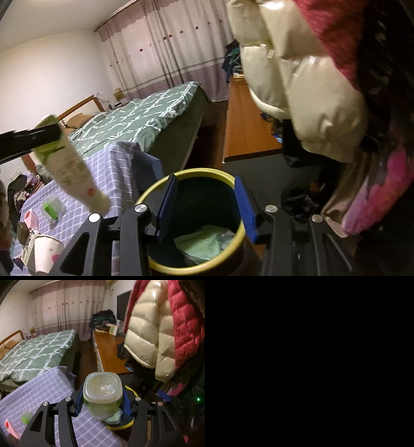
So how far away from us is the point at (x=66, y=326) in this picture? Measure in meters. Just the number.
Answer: 2.39
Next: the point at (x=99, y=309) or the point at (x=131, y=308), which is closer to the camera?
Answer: point at (x=131, y=308)
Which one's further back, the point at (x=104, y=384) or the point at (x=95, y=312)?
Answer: point at (x=95, y=312)
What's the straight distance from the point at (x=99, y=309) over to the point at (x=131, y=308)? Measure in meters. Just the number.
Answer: 2.50
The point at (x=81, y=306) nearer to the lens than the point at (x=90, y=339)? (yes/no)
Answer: yes
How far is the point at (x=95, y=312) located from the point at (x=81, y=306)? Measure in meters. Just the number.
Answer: 0.56
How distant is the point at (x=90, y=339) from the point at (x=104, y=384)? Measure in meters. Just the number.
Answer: 2.93
